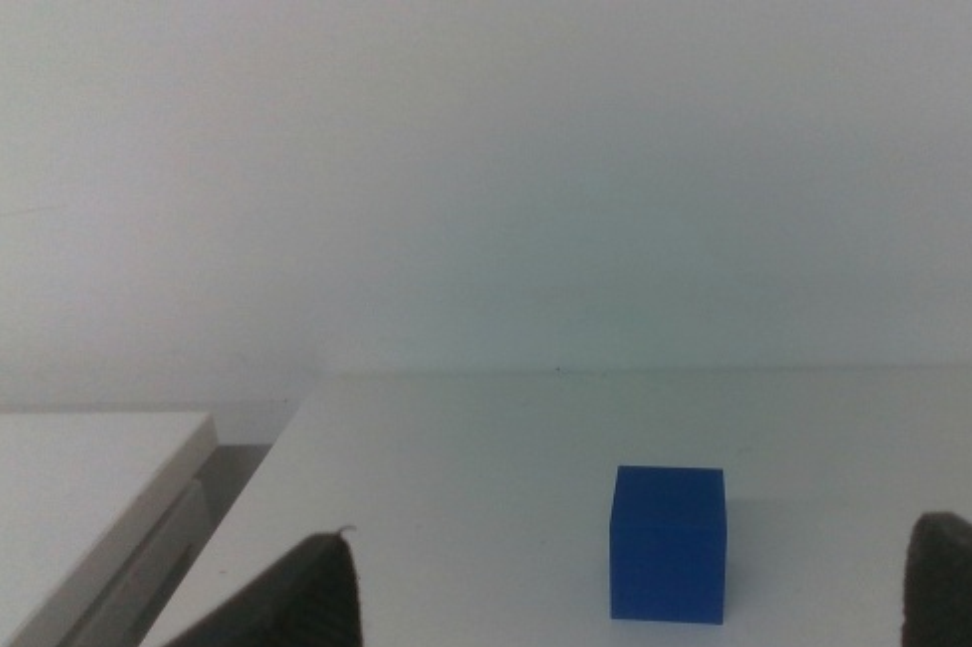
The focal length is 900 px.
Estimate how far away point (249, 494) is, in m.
0.508
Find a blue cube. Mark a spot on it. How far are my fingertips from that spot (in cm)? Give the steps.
Where the fingertips would meet: pixel (630, 593), depth: about 11.9 cm
Blue cube: pixel (672, 542), depth: about 38.4 cm
Ahead = object depth - fingertip depth = 38.4 - 11.9 = 26.5 cm
Right of the fingertips: about 2.7 cm
Down from the fingertips: about 4.7 cm
Distance = sqrt(ahead^2 + right^2 + down^2) = sqrt(26.5^2 + 2.7^2 + 4.7^2) = 27.0 cm
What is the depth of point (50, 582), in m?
0.438
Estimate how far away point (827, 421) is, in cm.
57.5
